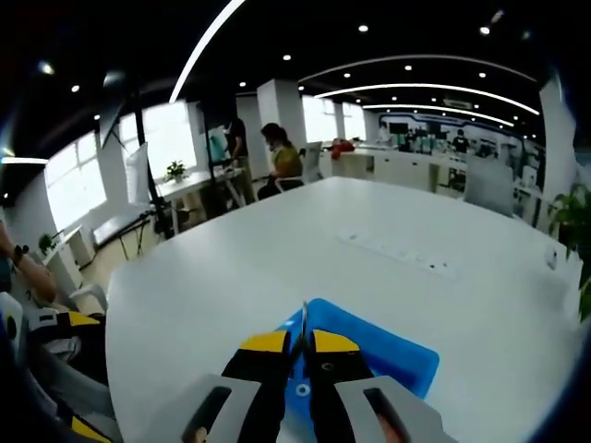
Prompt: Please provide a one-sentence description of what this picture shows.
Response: A gripper with yellow and black fingers is positioned over a blue tray on a large white table, with people and desks visible in an office behind it.

Prompt: does the container near 388,354 exceed 9 cm in distance from the camera
Response: yes

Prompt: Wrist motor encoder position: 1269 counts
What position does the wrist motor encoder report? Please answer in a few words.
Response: 1269 counts.

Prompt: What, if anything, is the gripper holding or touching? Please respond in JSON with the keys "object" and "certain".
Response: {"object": "possibly a thin, pale sliver visible between the fingertips", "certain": false}

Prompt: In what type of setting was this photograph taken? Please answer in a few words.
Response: An open-plan office.

